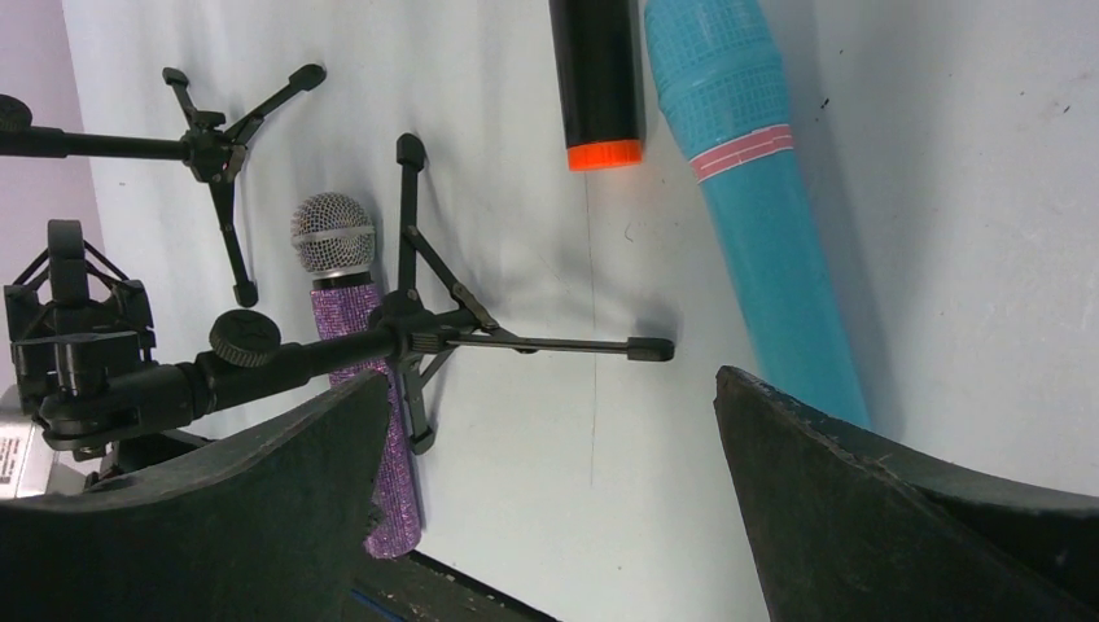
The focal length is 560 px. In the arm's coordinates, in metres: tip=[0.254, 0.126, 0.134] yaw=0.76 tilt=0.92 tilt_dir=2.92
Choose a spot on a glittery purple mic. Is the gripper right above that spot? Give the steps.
Glittery purple mic: at (345, 305)
Where the gripper would land: (713, 316)
Offset right in the image ≈ -0.221 m
Offset up in the image ≈ -0.011 m
Image right, in the arm's axes = (cos(yaw), sin(yaw)) = (cos(0.76), sin(0.76)) = (0.725, 0.689)
Image up, in the arm's axes = (-sin(yaw), cos(yaw)) = (-0.689, 0.725)
Move = offset right · image right + offset up · image up = -0.221 · (0.725, 0.689) + (-0.011) · (-0.689, 0.725) = (-0.153, -0.160) m
Target = tip + move = (0.254, 0.126) + (-0.153, -0.160) = (0.101, -0.034) m
Length of the move = √((-0.153)² + (-0.160)²) = 0.221 m
Lined up (within 0.02 m)? 0.221 ≥ 0.02, so no
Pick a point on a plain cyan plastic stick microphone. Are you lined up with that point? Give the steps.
Plain cyan plastic stick microphone: at (716, 58)
Where the gripper would land: (713, 316)
Offset right in the image ≈ 0.012 m
Offset up in the image ≈ 0.096 m
Image right, in the arm's axes = (cos(yaw), sin(yaw)) = (cos(0.76), sin(0.76)) = (0.725, 0.689)
Image up, in the arm's axes = (-sin(yaw), cos(yaw)) = (-0.689, 0.725)
Move = offset right · image right + offset up · image up = 0.012 · (0.725, 0.689) + 0.096 · (-0.689, 0.725) = (-0.057, 0.078) m
Target = tip + move = (0.254, 0.126) + (-0.057, 0.078) = (0.197, 0.204) m
Length of the move = √((-0.057)² + 0.078²) = 0.097 m
Lined up (within 0.02 m)? 0.097 ≥ 0.02, so no
